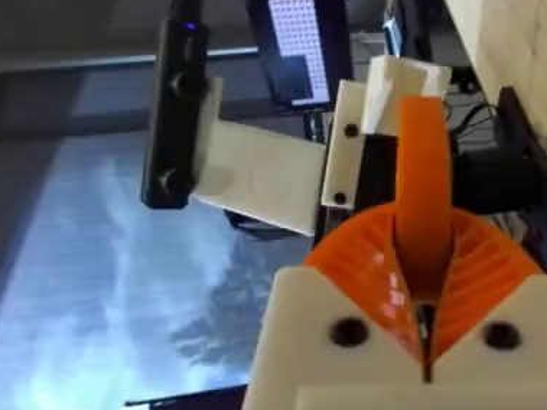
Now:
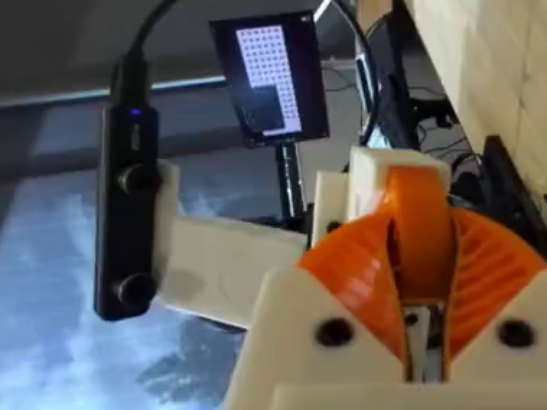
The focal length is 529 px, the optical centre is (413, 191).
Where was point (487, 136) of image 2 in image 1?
[501, 88]
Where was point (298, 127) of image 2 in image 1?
[325, 98]
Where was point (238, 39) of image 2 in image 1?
[271, 8]
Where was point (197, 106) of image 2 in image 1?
[228, 76]
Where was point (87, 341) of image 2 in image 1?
[122, 301]
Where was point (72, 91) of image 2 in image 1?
[111, 58]
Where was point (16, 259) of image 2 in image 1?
[56, 216]
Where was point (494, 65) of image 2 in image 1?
[510, 18]
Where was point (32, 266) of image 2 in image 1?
[71, 223]
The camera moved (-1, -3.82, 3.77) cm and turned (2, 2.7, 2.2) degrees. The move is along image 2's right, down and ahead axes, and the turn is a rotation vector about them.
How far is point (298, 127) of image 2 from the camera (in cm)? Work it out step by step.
In image 1: (325, 98)
Lens distortion: small
Without the rotation = (325, 98) rotated by (-2, -2.7, -2.2) degrees = (297, 120)
Parallax in y = 120 - 127 = -7 px, too small to triangulate
Estimated depth ≈ 233.5 cm
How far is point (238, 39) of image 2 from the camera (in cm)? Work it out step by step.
In image 1: (271, 8)
Lens distortion: small
Without the rotation = (271, 8) rotated by (-2, -2.7, -2.2) degrees = (239, 32)
Parallax in y = 32 - 39 = -7 px, too small to triangulate
Estimated depth ≈ 201.6 cm
